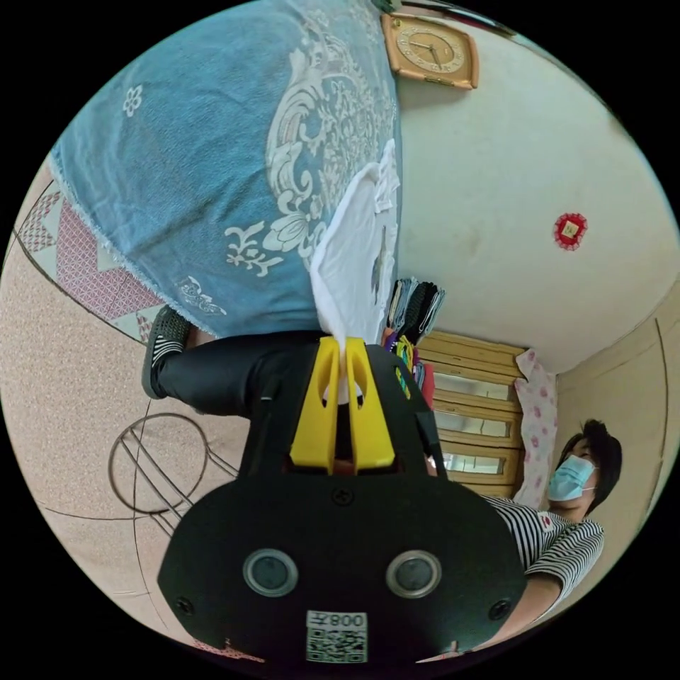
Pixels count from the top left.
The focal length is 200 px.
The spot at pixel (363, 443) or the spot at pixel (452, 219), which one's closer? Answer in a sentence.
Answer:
Out of the spot at pixel (452, 219) and the spot at pixel (363, 443), closest to the camera is the spot at pixel (363, 443).
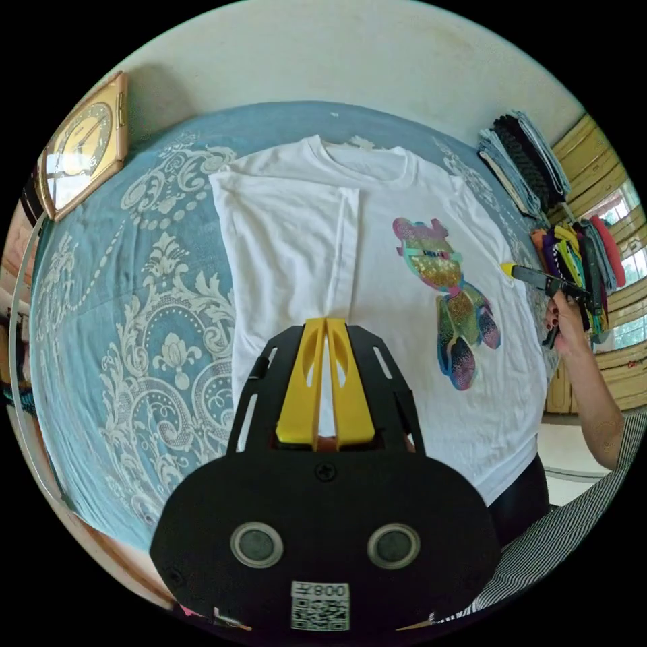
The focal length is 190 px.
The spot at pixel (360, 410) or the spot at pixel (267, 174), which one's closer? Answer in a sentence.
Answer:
Out of the spot at pixel (267, 174) and the spot at pixel (360, 410), closest to the camera is the spot at pixel (360, 410).
